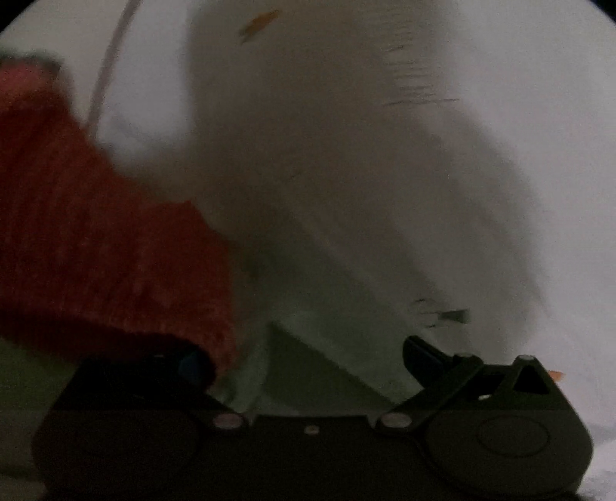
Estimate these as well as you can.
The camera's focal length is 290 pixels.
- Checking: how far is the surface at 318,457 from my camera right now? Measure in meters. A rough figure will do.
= 0.05
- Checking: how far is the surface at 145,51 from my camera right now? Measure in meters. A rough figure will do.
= 0.18
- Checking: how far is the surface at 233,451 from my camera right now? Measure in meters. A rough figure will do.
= 0.05
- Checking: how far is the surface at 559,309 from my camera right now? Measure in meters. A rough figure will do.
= 0.17
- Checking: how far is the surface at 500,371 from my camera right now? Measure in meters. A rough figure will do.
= 0.08
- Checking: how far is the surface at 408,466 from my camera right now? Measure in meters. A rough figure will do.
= 0.04
